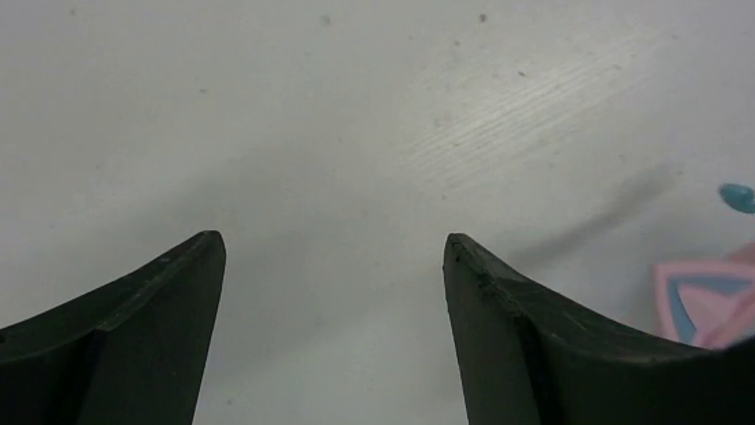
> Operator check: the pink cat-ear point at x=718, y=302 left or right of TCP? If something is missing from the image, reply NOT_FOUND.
Looks like right.
